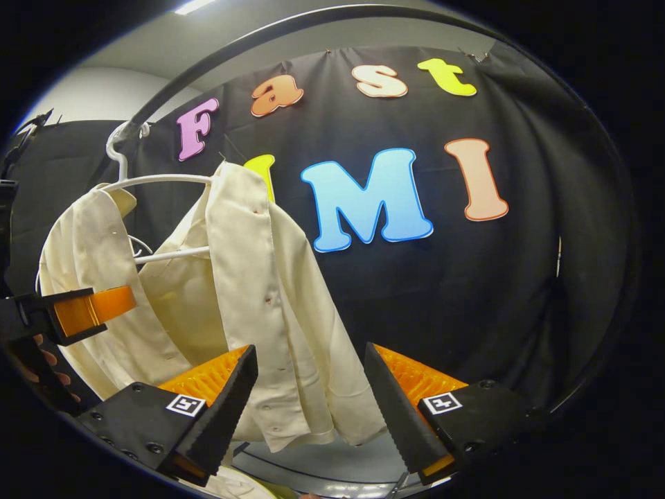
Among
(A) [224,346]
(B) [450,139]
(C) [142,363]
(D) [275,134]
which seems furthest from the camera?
(D) [275,134]

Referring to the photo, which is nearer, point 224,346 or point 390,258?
point 224,346

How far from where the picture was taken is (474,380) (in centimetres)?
62.7

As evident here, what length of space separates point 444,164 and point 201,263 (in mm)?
652

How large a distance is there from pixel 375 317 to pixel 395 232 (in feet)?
0.972

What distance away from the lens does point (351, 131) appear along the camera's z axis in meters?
0.596

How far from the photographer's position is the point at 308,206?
2.138 ft

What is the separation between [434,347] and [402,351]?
116 millimetres

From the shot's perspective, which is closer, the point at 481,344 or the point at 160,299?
the point at 160,299

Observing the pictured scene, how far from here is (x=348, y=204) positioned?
0.616 metres

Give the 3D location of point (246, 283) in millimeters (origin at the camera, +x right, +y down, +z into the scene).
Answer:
(-76, 34, 185)

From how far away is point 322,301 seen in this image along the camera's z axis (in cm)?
24.7

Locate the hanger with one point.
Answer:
[163, 180]

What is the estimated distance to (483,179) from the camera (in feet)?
1.694

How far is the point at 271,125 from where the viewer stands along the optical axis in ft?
2.126

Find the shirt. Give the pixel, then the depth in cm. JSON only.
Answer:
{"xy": [253, 291], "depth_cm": 18.7}

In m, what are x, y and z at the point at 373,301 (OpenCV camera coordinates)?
(0.124, 0.175, 0.641)

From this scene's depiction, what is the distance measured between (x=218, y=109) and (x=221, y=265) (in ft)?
3.051

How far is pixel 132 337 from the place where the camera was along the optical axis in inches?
5.90

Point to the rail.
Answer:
(253, 43)
